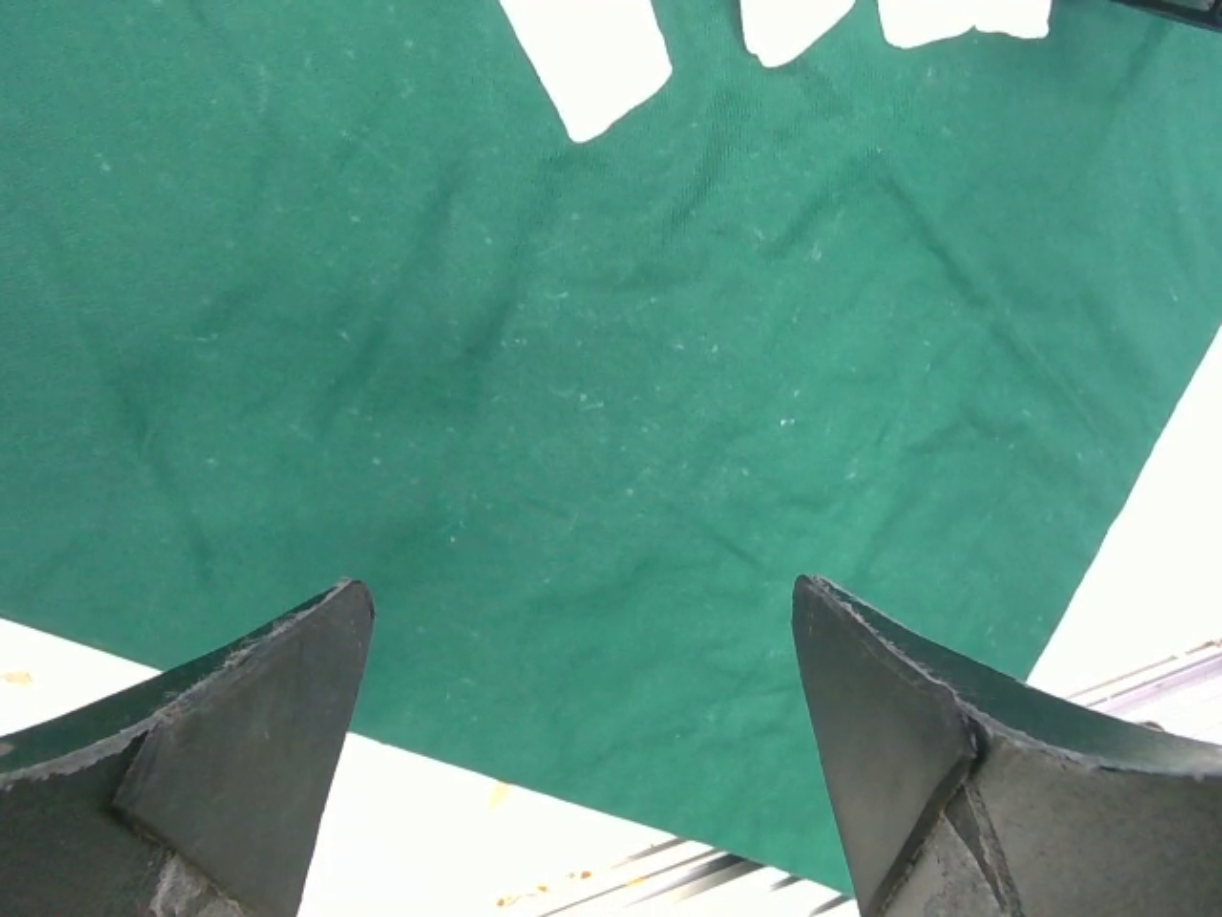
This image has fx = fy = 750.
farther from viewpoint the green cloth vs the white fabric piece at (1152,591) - the white fabric piece
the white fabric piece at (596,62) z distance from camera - 0.248 metres
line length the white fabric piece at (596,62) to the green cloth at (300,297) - 0.125 metres
